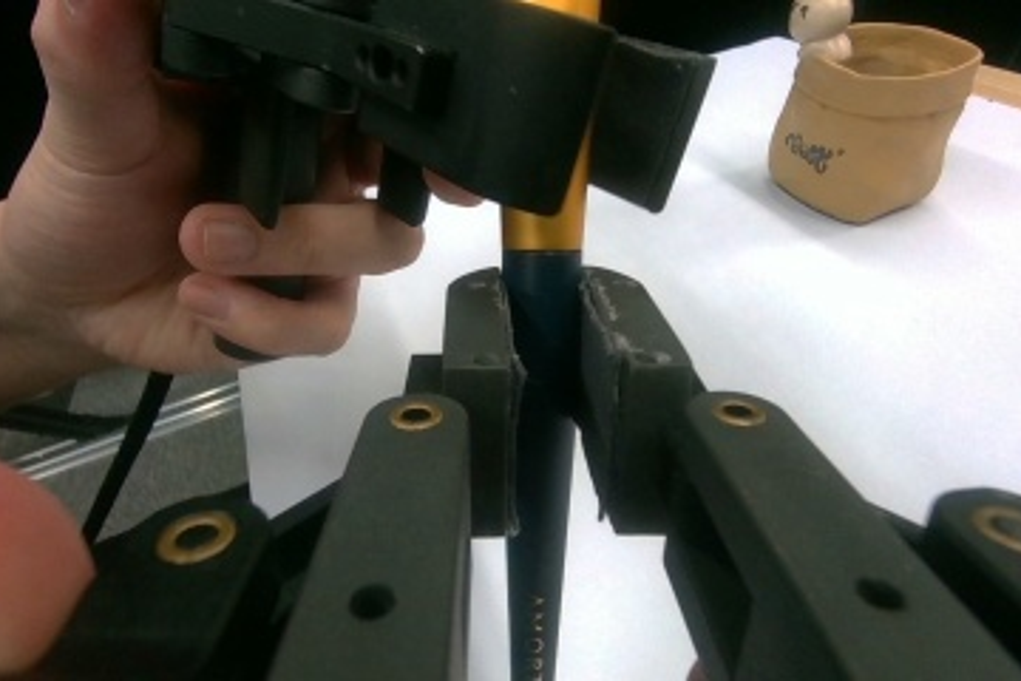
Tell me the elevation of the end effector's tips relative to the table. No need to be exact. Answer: I'd estimate 112 millimeters.
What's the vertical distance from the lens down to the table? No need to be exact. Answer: It's 192 millimeters up.
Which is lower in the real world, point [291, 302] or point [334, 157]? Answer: Point [291, 302] is lower.
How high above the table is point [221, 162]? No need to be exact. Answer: Its height is 127 millimeters.
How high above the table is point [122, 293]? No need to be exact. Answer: It's 97 millimeters up.
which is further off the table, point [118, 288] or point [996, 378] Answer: Point [118, 288] is higher.
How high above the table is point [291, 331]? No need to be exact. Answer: Its height is 91 millimeters.
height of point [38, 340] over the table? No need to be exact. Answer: It's 83 millimeters up.
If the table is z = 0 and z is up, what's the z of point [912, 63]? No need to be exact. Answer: Its height is 64 millimeters.
